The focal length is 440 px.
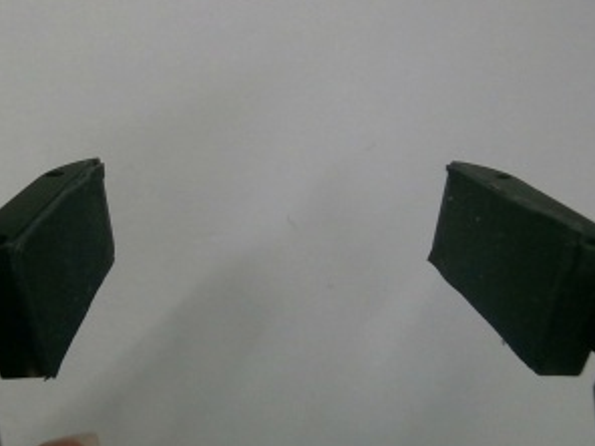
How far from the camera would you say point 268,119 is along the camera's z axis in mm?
178

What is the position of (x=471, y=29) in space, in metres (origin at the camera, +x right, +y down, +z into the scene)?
(0.081, -0.091, 0.215)

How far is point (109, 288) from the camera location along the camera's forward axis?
0.460ft

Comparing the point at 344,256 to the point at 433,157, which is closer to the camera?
the point at 344,256

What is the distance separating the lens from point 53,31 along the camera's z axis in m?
0.184

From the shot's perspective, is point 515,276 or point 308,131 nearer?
point 515,276

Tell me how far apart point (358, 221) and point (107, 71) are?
12.2 centimetres

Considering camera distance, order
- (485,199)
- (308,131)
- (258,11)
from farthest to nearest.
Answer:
(258,11)
(308,131)
(485,199)

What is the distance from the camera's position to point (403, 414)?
0.137 m

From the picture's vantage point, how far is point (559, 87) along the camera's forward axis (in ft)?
0.676

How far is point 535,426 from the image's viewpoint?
0.465ft

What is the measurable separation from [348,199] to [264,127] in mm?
45

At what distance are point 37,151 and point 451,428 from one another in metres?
0.174

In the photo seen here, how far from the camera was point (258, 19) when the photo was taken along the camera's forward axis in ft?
0.661

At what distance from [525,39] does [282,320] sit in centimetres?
17.8

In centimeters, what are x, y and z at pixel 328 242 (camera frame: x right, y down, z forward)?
(1.1, 0.7, 15.9)

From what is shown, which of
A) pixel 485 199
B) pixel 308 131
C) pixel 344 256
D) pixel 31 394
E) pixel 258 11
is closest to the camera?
pixel 485 199

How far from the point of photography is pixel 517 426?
0.141m

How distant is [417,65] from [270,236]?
0.352ft

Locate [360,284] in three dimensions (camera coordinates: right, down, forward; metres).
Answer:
(0.021, 0.021, 0.153)

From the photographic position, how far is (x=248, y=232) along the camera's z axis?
156 millimetres

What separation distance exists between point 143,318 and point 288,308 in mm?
48
